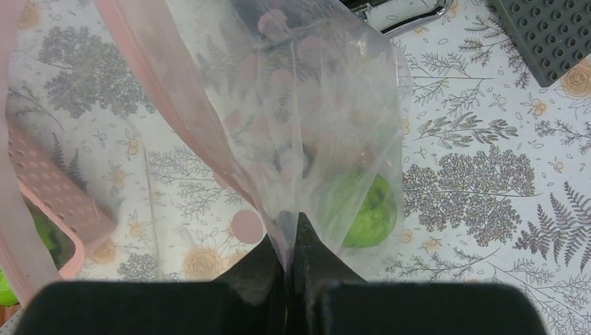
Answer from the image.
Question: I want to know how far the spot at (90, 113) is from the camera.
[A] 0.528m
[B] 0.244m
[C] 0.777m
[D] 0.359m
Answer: [D] 0.359m

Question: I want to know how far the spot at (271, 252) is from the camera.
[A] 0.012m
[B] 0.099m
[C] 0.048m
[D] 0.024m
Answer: [B] 0.099m

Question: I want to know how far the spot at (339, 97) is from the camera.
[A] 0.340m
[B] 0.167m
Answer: [A] 0.340m

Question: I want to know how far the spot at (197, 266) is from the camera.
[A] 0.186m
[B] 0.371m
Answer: [B] 0.371m

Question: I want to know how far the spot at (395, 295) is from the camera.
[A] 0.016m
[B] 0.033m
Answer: [B] 0.033m

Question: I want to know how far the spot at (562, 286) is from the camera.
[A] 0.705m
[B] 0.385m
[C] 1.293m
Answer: [B] 0.385m

